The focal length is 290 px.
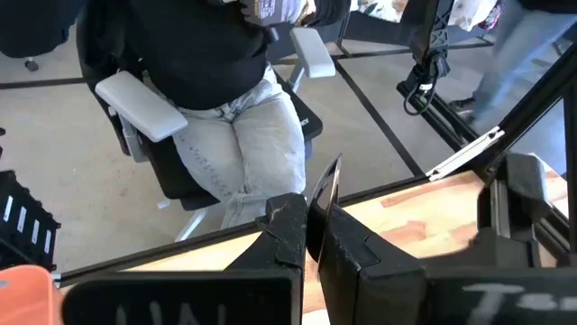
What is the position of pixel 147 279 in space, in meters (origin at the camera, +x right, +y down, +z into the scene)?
(-0.017, 0.014, 0.035)

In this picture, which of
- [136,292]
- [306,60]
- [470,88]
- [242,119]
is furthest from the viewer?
[470,88]

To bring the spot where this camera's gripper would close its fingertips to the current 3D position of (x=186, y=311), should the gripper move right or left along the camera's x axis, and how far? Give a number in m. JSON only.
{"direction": "left", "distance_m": 0.023}

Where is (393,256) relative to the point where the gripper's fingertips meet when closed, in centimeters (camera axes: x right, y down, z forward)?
(1.2, 0.2, -4.5)

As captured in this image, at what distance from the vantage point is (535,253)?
0.470 feet

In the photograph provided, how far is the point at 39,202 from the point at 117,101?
0.279 m

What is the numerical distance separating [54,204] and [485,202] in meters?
1.663

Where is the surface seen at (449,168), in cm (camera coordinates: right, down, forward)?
(31.9, 1.2, 57.9)

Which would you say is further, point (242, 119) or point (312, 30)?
point (312, 30)

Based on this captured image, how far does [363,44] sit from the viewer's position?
2773 mm

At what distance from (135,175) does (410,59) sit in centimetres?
250.4

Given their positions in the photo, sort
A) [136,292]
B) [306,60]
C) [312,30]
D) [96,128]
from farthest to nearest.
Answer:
[96,128] → [312,30] → [306,60] → [136,292]

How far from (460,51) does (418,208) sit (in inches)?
121.11

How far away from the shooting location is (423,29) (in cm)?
66.9

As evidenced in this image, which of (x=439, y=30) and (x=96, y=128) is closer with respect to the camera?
(x=439, y=30)

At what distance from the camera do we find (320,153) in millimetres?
1795

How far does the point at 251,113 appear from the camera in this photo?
828 mm

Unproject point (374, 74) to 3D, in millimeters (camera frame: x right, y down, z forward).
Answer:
(727, -738, 2469)

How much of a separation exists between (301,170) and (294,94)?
418 millimetres

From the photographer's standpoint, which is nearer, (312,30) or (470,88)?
(312,30)

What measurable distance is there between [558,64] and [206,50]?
2.139ft

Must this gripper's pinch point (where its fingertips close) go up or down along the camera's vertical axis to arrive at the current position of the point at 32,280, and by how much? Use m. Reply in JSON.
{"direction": "down", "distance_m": 0.114}

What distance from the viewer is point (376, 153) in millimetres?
1849

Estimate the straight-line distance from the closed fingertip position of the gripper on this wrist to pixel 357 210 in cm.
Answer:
42.9

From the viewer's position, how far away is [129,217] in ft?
4.403

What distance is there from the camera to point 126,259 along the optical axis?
41.4 cm

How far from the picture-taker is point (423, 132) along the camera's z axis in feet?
6.720
